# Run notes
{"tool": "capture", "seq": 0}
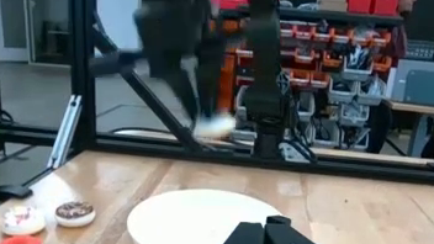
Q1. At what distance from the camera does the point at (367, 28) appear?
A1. 215 cm

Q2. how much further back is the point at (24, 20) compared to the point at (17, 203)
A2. 397 cm

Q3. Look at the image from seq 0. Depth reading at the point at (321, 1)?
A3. 224 cm

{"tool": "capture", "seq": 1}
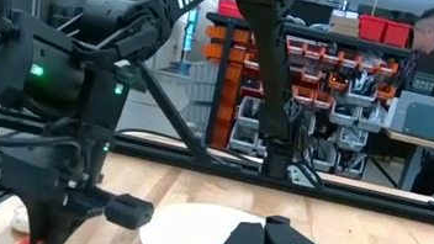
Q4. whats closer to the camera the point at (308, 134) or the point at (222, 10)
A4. The point at (308, 134)

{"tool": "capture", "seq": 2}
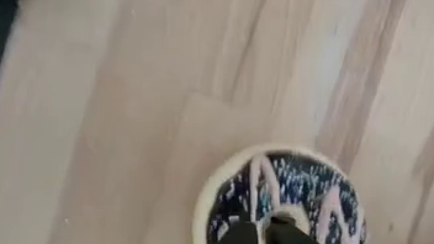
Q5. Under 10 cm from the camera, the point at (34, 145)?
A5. No

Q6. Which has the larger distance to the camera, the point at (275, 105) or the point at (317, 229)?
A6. The point at (275, 105)

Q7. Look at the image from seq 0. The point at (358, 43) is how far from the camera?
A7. 215 cm

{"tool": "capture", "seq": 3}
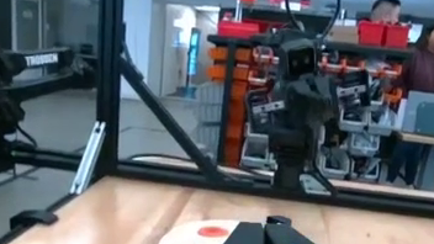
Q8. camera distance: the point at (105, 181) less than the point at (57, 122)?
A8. Yes

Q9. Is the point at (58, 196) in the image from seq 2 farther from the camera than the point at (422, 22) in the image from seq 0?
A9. No

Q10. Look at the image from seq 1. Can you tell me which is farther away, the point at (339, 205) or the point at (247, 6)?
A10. The point at (339, 205)

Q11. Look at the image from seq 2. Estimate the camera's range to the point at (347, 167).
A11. 21 cm

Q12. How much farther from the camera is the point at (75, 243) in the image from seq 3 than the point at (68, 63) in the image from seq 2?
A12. 30 cm

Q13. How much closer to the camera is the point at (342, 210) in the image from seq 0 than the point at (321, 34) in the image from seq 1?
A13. 162 cm

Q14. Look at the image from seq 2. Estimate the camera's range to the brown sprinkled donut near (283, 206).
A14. 18 cm

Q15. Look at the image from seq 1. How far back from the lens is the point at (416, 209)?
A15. 74 cm

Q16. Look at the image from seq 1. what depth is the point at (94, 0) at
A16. 40 cm

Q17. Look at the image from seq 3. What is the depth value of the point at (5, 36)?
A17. 290 cm

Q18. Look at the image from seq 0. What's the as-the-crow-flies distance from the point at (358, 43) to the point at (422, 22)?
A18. 204 cm

